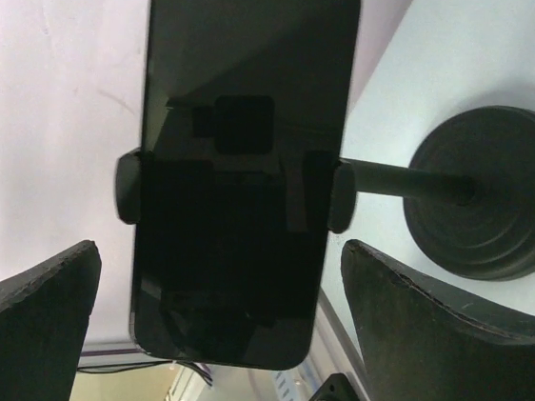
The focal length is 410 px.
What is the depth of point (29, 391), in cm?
9.7
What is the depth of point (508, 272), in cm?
24.2
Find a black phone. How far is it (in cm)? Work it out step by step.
Pixel: (242, 161)
Edges: (137, 151), (331, 173)
Span in pixels = √((331 − 137)² + (173 − 151)²) = 195 px
Physical span ≈ 6.9 cm
Depth = focal length × physical span / span in pixels = 410 × 6.9 / 195 = 14.5 cm
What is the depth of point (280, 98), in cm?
14.0
